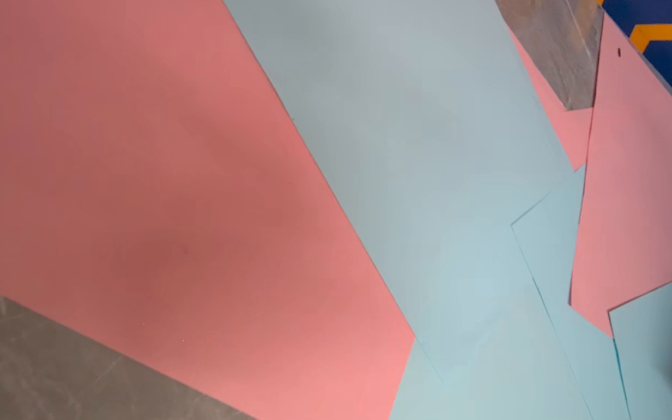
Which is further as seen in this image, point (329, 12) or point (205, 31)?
point (329, 12)

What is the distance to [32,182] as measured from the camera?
134 millimetres

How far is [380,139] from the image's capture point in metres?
0.22

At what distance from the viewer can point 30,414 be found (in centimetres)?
11.7

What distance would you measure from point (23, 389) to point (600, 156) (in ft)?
1.37

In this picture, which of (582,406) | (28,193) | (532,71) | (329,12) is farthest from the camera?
(532,71)

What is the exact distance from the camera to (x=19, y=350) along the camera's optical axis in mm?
120

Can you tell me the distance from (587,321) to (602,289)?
0.04 meters

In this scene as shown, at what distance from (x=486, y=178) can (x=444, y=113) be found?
0.05m

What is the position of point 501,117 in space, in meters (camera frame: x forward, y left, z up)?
(0.279, -0.119, 0.061)

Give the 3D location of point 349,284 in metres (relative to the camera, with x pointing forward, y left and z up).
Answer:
(0.188, -0.007, -0.037)

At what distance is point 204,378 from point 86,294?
0.179 ft

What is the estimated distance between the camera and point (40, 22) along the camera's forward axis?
0.15 m

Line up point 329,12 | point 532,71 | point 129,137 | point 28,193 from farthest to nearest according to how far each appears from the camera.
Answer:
1. point 532,71
2. point 329,12
3. point 129,137
4. point 28,193

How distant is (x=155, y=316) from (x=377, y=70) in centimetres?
17.6

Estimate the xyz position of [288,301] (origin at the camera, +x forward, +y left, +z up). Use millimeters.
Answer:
(170, 23, -41)

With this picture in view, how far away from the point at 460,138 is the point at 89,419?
0.24m

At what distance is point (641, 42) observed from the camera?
0.44 m

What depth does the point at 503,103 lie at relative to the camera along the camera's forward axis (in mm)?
284

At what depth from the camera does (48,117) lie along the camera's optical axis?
0.463ft

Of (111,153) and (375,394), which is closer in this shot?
(111,153)

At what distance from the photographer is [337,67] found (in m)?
0.21

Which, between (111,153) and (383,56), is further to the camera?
(383,56)
